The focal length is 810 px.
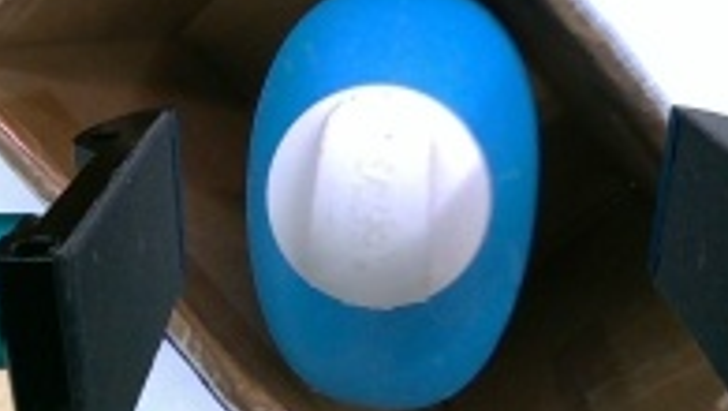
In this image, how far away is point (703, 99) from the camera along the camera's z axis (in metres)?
0.29

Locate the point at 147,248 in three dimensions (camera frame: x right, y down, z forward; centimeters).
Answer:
(-2.6, 0.5, 9.8)

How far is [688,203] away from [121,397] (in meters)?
0.07

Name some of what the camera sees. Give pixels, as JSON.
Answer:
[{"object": "bottle", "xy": [393, 319]}]

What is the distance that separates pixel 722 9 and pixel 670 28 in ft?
0.06

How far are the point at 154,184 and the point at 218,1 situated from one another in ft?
0.70

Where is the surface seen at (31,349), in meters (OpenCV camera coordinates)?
(-0.031, 0.013, 0.076)

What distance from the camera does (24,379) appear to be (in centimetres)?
7.8

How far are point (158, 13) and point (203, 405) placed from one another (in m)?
0.16

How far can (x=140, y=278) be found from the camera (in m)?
0.10

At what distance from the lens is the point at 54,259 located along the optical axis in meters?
0.07

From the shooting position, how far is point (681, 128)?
0.354 feet

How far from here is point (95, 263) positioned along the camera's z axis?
0.08 m

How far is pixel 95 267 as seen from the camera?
0.263 feet

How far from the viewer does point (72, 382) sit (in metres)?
0.08
